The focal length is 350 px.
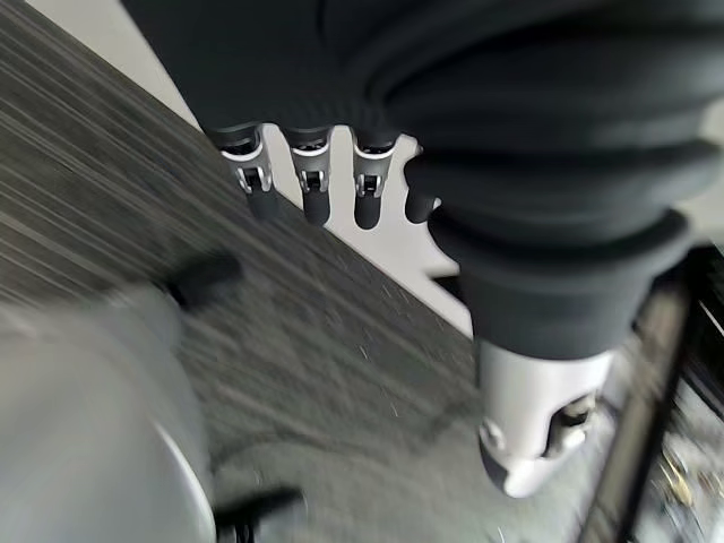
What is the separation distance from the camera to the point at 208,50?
0.221ft

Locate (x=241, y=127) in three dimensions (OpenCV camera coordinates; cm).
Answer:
(-3.6, -4.7, 10.1)

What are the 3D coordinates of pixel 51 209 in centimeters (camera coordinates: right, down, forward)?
(-46.4, -11.8, 51.7)

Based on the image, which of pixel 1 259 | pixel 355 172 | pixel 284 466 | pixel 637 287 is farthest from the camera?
pixel 284 466

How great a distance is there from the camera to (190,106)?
0.086 m

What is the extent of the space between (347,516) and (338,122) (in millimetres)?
811

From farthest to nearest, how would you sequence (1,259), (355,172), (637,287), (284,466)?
1. (284,466)
2. (1,259)
3. (355,172)
4. (637,287)

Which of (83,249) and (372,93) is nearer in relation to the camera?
(372,93)

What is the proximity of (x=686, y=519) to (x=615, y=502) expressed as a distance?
0.049 meters

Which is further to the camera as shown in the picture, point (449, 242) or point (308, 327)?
point (308, 327)

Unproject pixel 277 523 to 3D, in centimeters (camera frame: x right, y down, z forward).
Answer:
(-17.0, 43.5, 66.1)

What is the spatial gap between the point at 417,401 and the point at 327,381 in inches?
8.63

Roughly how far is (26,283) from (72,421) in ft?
1.556

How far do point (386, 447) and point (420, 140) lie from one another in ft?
2.544

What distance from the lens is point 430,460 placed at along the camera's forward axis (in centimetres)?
79.9

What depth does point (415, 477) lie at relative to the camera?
0.784 m

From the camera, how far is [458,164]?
6.2cm

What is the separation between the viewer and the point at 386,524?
0.757 m

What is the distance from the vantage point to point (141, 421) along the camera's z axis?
217 mm

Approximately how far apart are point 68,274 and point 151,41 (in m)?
0.611

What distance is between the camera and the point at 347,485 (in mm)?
718

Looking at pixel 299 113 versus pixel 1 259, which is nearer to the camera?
pixel 299 113

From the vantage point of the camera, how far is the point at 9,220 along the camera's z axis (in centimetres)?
49.8
